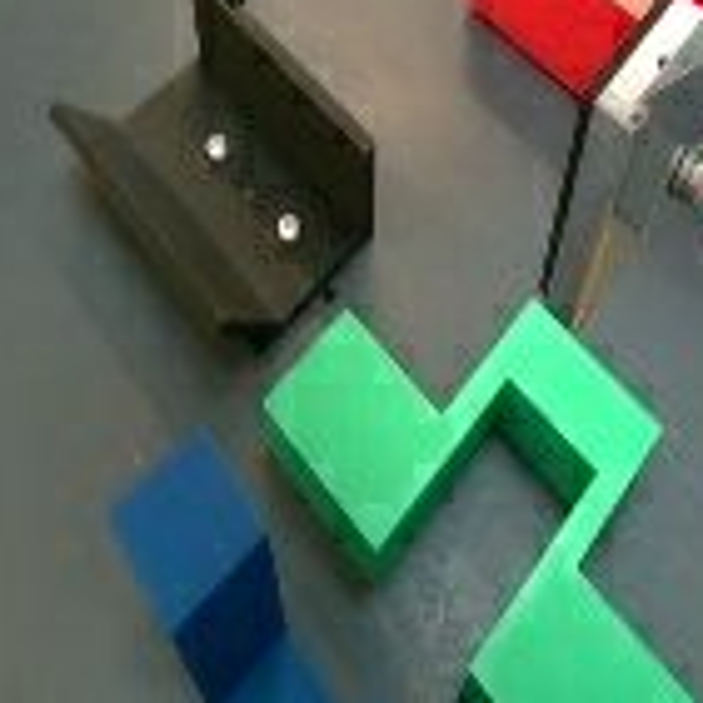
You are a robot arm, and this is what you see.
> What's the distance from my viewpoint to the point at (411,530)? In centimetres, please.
About 29.6 centimetres.
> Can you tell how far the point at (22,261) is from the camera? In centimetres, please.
The point at (22,261) sits about 35.2 centimetres away.
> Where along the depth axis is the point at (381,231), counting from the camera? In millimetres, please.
That's 358 millimetres.
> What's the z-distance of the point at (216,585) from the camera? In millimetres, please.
Somewhere near 195 millimetres.
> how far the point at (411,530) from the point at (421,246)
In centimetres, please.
Around 10.4 centimetres, point to point.
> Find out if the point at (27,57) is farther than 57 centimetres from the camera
no
